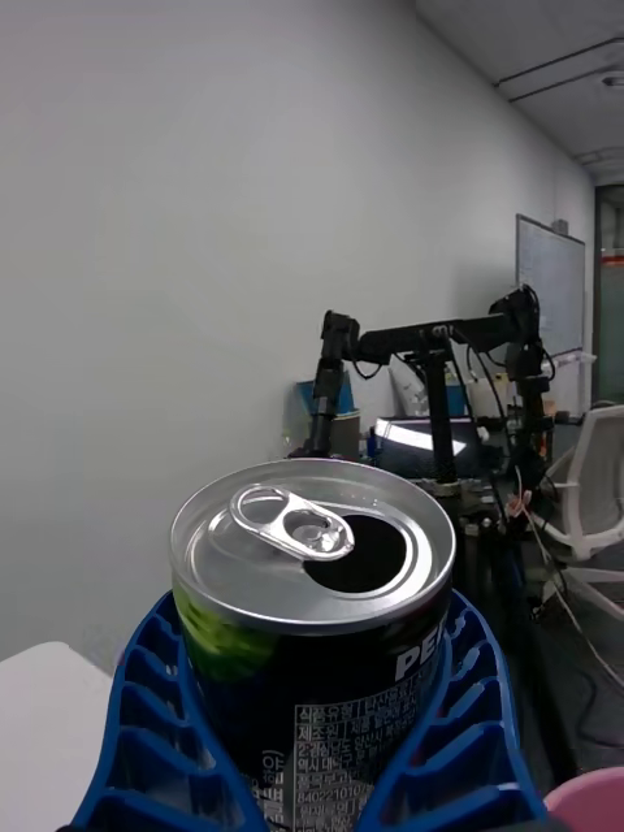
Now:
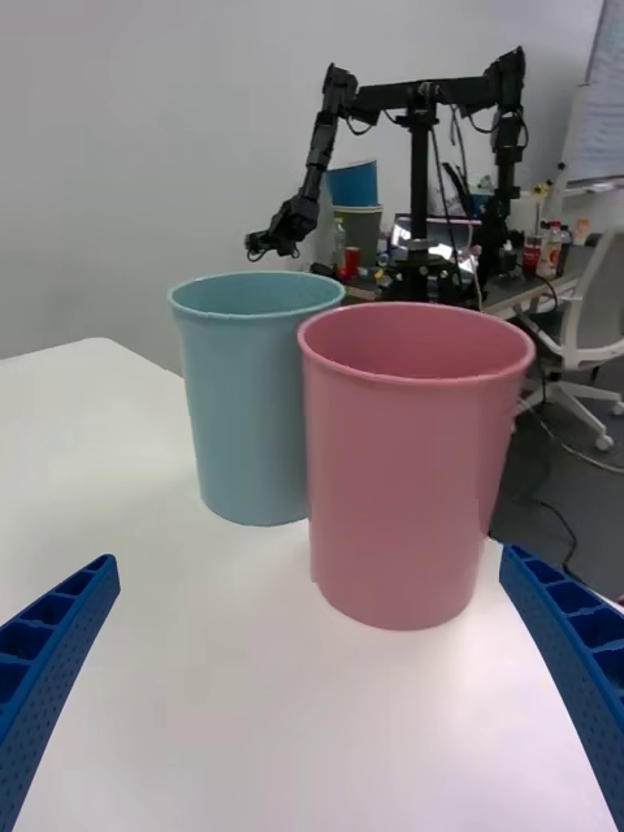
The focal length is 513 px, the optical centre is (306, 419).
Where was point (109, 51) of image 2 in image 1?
[79, 295]
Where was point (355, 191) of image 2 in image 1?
hidden
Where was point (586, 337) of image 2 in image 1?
[588, 521]
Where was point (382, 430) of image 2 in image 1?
out of view
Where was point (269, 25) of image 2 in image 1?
[237, 260]
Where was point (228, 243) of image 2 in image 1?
[203, 465]
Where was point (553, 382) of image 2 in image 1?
[561, 570]
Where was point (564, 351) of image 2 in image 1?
[572, 540]
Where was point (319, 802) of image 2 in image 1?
out of view
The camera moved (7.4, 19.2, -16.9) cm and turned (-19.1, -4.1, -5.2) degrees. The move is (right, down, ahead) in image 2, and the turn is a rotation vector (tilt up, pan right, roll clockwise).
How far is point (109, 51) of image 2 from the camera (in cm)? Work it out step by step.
Same point in image 1: (79, 295)
Lens distortion: too large to triangulate
Depth ≈ 133.3 cm
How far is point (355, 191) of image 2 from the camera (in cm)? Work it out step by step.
Same point in image 1: hidden, so can't triangulate
Depth ≈ 191.3 cm
